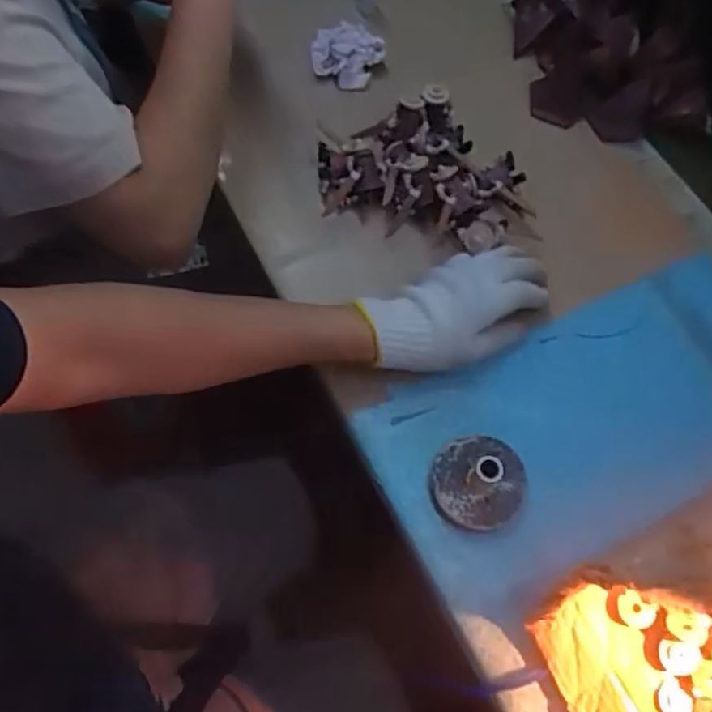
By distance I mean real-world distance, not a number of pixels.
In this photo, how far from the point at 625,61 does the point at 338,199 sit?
334mm

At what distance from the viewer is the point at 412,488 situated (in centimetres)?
53.3

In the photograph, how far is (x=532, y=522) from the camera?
530 millimetres

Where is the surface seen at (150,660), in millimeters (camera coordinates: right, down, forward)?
(-181, 268, 560)

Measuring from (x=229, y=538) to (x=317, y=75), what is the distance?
0.52m

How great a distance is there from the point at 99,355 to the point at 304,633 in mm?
407

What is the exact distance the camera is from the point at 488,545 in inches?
20.30

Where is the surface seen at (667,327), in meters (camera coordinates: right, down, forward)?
(0.295, -0.027, 0.595)

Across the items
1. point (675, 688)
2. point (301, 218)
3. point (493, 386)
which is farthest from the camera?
point (301, 218)

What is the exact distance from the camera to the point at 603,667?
0.46 m

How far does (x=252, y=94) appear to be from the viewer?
0.72 m

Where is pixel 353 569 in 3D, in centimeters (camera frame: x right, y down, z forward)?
(-0.3, 24.2, 71.8)

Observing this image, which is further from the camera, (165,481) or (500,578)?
(165,481)

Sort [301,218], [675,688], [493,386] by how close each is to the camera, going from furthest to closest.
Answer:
[301,218], [493,386], [675,688]

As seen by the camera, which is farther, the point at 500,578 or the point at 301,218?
the point at 301,218

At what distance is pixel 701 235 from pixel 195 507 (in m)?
0.61

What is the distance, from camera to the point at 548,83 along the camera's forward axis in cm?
69.8

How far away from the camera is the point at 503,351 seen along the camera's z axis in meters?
0.56

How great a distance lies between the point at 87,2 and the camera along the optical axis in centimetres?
65.2

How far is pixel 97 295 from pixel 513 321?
340mm

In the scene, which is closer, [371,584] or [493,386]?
[493,386]

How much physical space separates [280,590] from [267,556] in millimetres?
39

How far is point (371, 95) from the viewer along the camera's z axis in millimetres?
705
